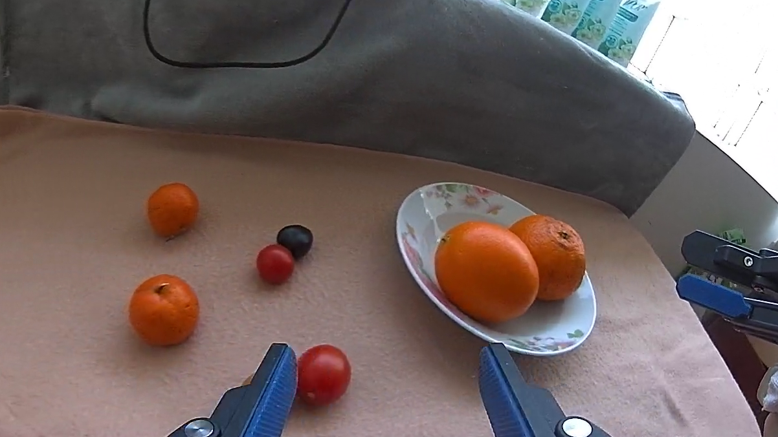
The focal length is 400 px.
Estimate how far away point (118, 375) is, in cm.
17.0
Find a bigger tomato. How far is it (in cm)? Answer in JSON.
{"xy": [325, 372], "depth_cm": 19.4}
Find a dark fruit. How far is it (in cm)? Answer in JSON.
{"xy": [296, 237], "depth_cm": 26.7}
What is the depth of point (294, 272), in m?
0.27
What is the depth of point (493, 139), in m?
0.40
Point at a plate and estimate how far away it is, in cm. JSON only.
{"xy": [551, 328], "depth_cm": 28.1}
